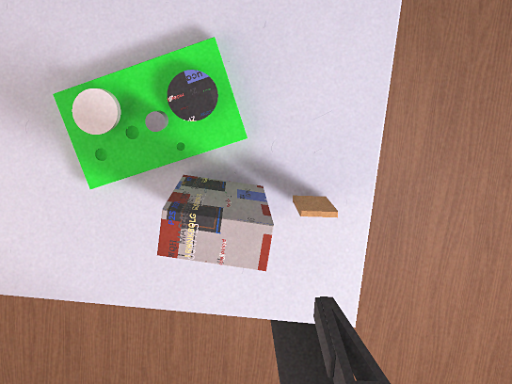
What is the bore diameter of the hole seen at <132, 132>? About 0.013 m
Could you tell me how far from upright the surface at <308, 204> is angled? About 0°
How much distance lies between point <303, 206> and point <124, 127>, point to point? About 0.187 m
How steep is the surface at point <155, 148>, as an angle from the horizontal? About 0°
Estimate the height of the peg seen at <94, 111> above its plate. About 0.011 m
